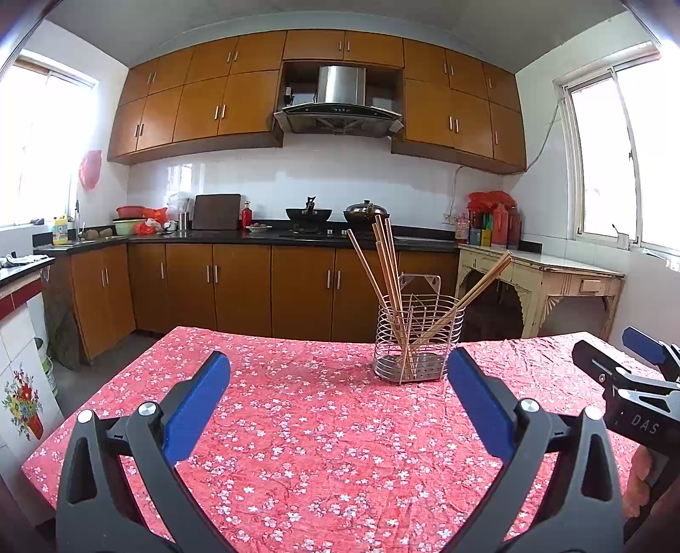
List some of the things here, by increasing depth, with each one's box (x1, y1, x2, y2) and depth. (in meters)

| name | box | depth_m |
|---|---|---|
| wooden kitchen cabinet | [136, 86, 182, 150] | 1.362 |
| wooden kitchen cabinet | [173, 77, 227, 142] | 1.385 |
| stainless steel range hood | [274, 66, 403, 137] | 1.395 |
| wooden kitchen cabinet | [446, 50, 488, 100] | 1.405 |
| wooden kitchen cabinet | [128, 243, 173, 334] | 1.409 |
| wooden kitchen cabinet | [218, 71, 279, 135] | 1.411 |
| wooden kitchen cabinet | [483, 63, 521, 112] | 1.423 |
| wooden kitchen cabinet | [166, 244, 217, 330] | 1.441 |
| wooden kitchen cabinet | [212, 244, 272, 337] | 1.456 |
| wooden kitchen cabinet | [272, 246, 335, 341] | 1.496 |
| wooden kitchen cabinet | [490, 103, 526, 170] | 1.530 |
| dark brown cutting board | [192, 194, 241, 230] | 1.830 |
| red bottle | [241, 201, 252, 228] | 1.842 |

